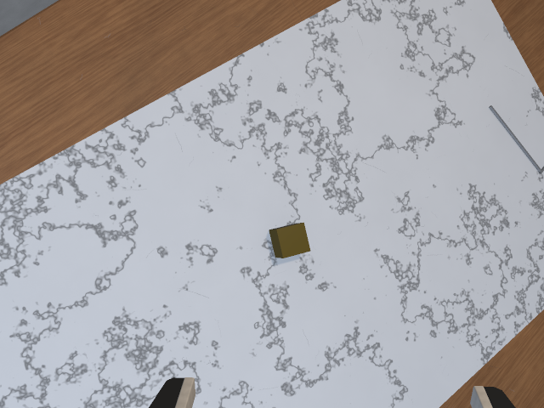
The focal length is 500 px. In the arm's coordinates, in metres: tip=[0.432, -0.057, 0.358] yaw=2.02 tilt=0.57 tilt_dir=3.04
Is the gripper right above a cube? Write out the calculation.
Cube: at (289, 240)
Spot straight below the gripper: (196, 288)
Error right in the picture ≈ 0.065 m
Error up in the picture ≈ 0.039 m
Picture right, in the arm's axes = (cos(yaw), sin(yaw)) = (cos(2.02), sin(2.02)) = (-0.434, 0.901)
Picture up, in the arm's axes = (-sin(yaw), cos(yaw)) = (-0.901, -0.434)
Move = error right × picture right + error up × picture up = 0.065 × (-0.434, 0.901) + 0.039 × (-0.901, -0.434) = (-0.063, 0.042) m
Goal = tip + move = (0.432, -0.057) + (-0.063, 0.042) = (0.369, -0.015) m
Distance to move = √((-0.063)² + 0.042²) = 0.076 m
Lined up (within 0.02 m)? 0.076 ≥ 0.02, so no
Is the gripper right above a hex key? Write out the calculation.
Hex key: at (520, 144)
Spot straight below the gripper: (196, 288)
Error right in the picture ≈ 0.302 m
Error up in the picture ≈ 0.138 m
Picture right, in the arm's axes = (cos(yaw), sin(yaw)) = (cos(2.02), sin(2.02)) = (-0.434, 0.901)
Picture up, in the arm's axes = (-sin(yaw), cos(yaw)) = (-0.901, -0.434)
Move = error right × picture right + error up × picture up = 0.302 × (-0.434, 0.901) + 0.138 × (-0.901, -0.434) = (-0.255, 0.212) m
Goal = tip + move = (0.432, -0.057) + (-0.255, 0.212) = (0.177, 0.155) m
Distance to move = √((-0.255)² + 0.212²) = 0.332 m
Lined up (within 0.02 m)? 0.332 ≥ 0.02, so no
